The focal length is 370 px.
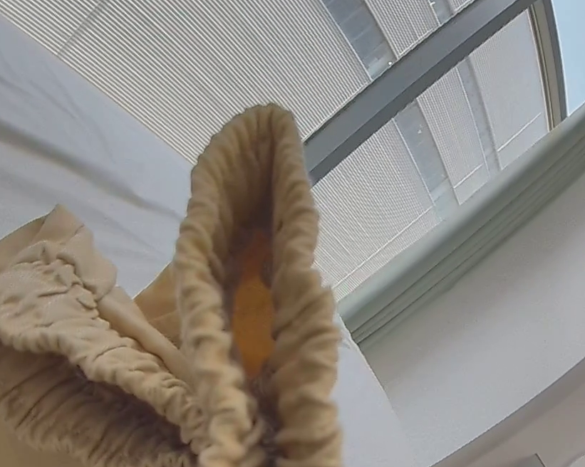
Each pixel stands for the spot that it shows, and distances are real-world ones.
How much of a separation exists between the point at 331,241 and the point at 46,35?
1349mm

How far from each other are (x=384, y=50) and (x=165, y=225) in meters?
1.209

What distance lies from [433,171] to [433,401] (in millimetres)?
1153

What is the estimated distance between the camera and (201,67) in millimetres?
1168

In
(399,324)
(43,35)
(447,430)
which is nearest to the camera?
(43,35)

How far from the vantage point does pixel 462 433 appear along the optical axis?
1600 millimetres

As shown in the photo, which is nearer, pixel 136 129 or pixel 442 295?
pixel 136 129

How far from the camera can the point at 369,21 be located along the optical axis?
1.309 m

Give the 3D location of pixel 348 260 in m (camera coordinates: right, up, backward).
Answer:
(0.275, -0.129, -1.806)

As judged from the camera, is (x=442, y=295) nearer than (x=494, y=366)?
No

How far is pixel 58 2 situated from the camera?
2.813ft

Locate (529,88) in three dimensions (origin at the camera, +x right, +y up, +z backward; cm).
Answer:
(119.9, 76.9, -171.4)

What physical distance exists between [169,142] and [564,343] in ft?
6.516

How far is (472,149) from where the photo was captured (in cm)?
174.8

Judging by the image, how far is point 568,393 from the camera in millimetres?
1792

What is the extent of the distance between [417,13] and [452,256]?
1.144 m

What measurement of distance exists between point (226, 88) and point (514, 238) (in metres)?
1.713

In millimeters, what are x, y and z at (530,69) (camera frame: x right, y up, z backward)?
(1182, 849, -1660)

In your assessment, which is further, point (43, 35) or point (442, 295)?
point (442, 295)

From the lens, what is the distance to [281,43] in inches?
48.45

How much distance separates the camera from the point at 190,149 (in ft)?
4.255

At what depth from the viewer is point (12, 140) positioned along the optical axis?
0.379 m

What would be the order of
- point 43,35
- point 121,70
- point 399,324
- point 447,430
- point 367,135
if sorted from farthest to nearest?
1. point 399,324
2. point 447,430
3. point 367,135
4. point 121,70
5. point 43,35
